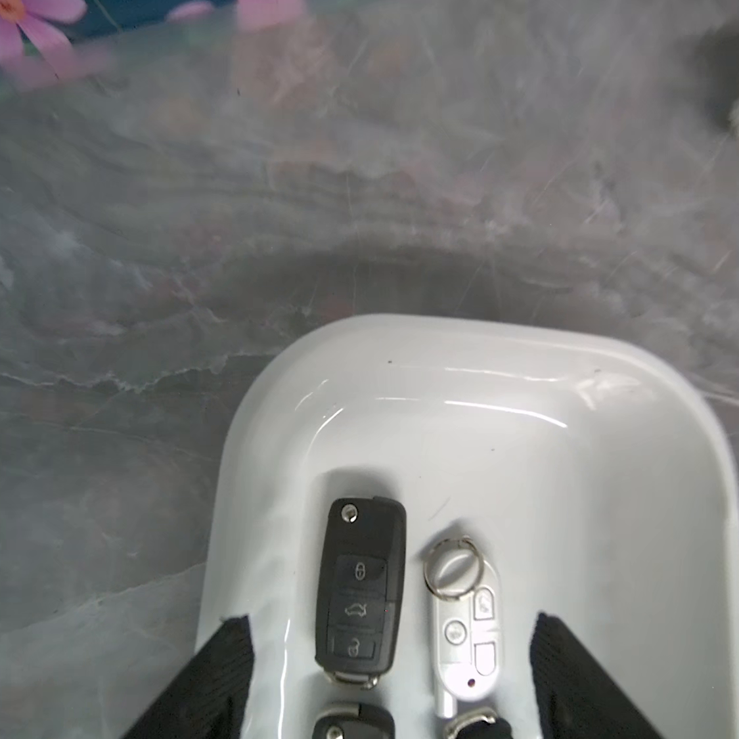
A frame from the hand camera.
Q1. Is the silver fob over 0.018 m across? (Y/N)
A1. Y

Q2. Is the 0.069 m finger gap too small to fit the black car key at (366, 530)? (Y/N)
A2. N

Q3. Considering the location of the black car key at (366, 530), what displacement along the camera's left/right, up/down and forward/back would the silver fob at (462, 582) need to reach it? Give it in meters.
A3. 0.039 to the left / 0.022 up / 0.008 back

